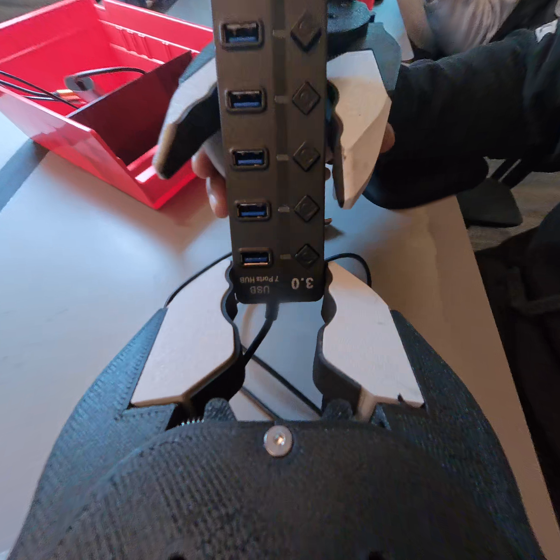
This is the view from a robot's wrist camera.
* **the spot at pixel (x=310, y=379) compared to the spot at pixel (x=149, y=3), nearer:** The spot at pixel (x=310, y=379)
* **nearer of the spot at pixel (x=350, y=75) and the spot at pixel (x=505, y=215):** The spot at pixel (x=350, y=75)
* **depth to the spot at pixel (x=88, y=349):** 21.4 centimetres
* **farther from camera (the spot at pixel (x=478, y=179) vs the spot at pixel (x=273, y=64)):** The spot at pixel (x=478, y=179)
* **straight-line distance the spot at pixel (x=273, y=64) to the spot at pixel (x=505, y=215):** 43.1 centimetres
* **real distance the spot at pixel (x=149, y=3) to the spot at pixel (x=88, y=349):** 84.3 centimetres
